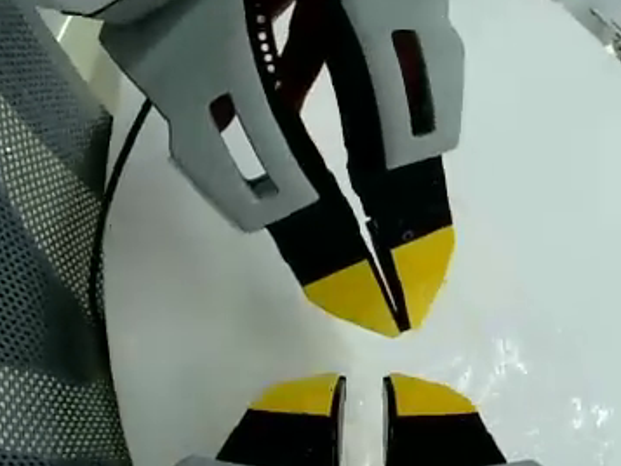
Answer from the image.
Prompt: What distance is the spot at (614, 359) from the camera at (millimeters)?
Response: It's 186 mm away.

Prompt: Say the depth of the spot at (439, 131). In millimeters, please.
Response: Depth: 85 mm.

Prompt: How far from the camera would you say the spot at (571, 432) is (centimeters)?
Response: 15.4 cm or so.

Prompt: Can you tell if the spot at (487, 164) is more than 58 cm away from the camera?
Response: No.

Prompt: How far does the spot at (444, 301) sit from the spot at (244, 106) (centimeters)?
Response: Estimated: 15.3 cm.

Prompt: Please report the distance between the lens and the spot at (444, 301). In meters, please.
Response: Around 0.185 m.

